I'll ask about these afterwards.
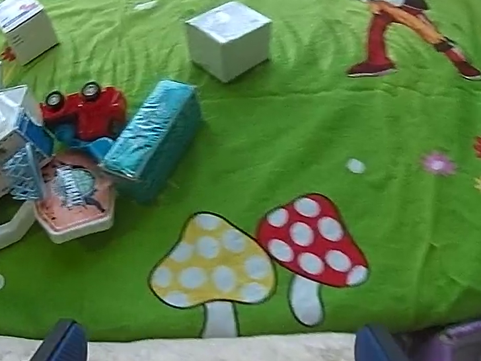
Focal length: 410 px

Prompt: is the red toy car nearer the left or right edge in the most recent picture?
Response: left

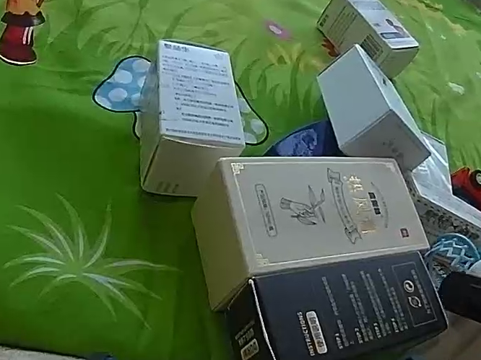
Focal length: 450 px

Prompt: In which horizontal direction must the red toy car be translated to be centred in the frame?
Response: left

